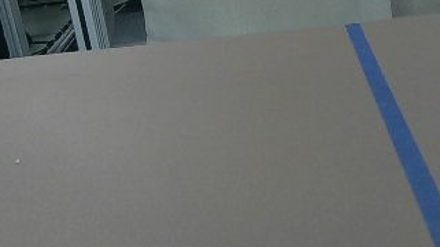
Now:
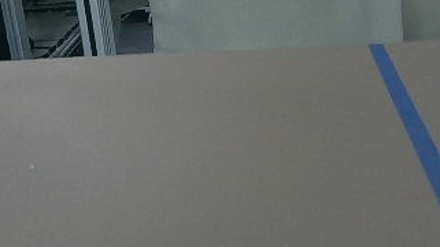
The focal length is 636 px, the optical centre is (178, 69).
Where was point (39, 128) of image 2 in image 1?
[25, 125]
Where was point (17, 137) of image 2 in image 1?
[4, 135]
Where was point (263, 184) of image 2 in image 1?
[240, 167]
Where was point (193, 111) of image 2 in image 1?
[175, 100]
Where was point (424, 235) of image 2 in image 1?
[391, 207]
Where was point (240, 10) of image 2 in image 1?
out of view
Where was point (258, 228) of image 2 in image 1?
[234, 210]
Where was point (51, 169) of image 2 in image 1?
[37, 164]
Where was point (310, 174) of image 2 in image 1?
[285, 155]
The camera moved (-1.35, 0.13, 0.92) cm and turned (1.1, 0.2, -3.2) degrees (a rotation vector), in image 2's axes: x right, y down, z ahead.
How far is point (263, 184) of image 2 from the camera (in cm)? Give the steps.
Same point in image 1: (240, 167)
Lens distortion: small
With the camera's turn undone = (240, 167) rotated by (-1.1, -0.2, 3.2) degrees = (232, 183)
Parallax in x = 232 - 263 = -31 px
Pixels from centre = 232 - 178 = 54 px
Depth = (focal length · move right - pixels from centre · move ahead) / parallax = (636 · (-1.35) - 54 · 0.92) / (-31) = (-858.6 - 49.68) / (-31) = -908.28 / (-31) = 29.3 cm
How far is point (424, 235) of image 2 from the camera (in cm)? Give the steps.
Same point in image 1: (391, 207)
Lens distortion: small
With the camera's turn undone = (391, 207) rotated by (-1.1, -0.2, 3.2) degrees = (381, 231)
Parallax in x = 381 - 424 = -43 px
Pixels from centre = 381 - 178 = 203 px
Depth = (focal length · move right - pixels from centre · move ahead) / parallax = (636 · (-1.35) - 203 · 0.92) / (-43) = (-858.6 - 186.76) / (-43) = -1045.36 / (-43) = 24.3 cm
